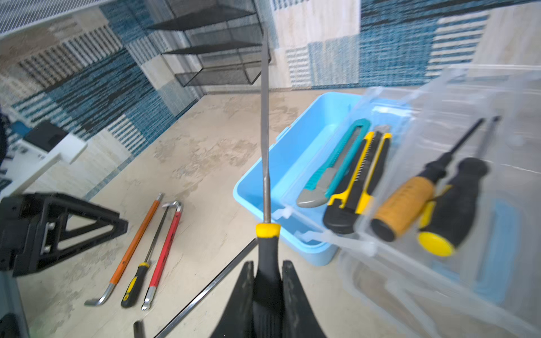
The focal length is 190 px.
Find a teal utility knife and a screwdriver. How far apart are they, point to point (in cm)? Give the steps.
Teal utility knife: pixel (320, 187), depth ≈ 21.8 cm
Screwdriver: pixel (448, 217), depth ≈ 12.0 cm
Offset in the image plane ≈ 5.5 cm
Depth offset = 21.8 - 12.0 = 9.8 cm
Total distance = √(offset in the image plane² + depth offset²) = √(5.5² + 9.8²) = 11.2 cm
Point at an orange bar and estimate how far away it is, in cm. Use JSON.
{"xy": [117, 275], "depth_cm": 32.9}
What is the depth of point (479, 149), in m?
0.158
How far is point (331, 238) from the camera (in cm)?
16.7
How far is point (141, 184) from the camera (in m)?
0.512
